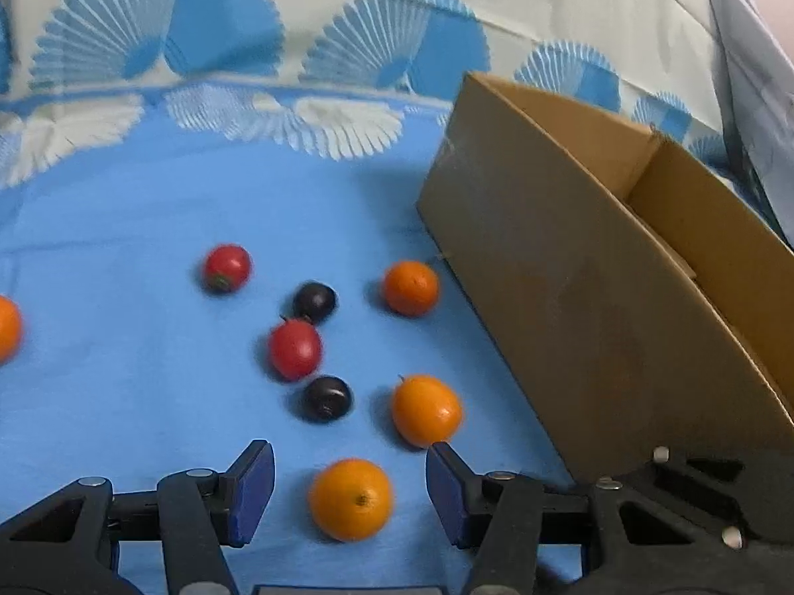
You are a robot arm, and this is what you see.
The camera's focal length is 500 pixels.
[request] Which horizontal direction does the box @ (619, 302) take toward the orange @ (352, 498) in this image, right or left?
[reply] Left.
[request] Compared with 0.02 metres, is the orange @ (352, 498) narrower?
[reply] No.
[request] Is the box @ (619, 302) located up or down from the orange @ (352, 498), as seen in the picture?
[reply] Up.
